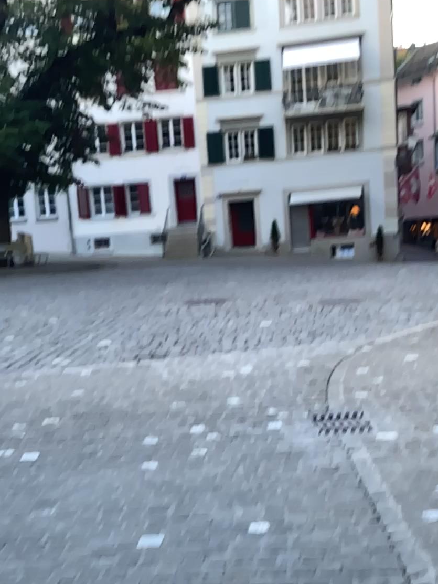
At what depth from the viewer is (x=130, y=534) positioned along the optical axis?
3.62 metres

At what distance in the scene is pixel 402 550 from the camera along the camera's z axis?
10.8ft

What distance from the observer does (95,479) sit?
14.6 feet

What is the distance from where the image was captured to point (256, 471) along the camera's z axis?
14.7ft

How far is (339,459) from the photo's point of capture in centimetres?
461

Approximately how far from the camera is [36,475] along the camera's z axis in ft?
14.9

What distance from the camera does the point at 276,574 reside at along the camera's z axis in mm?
3140
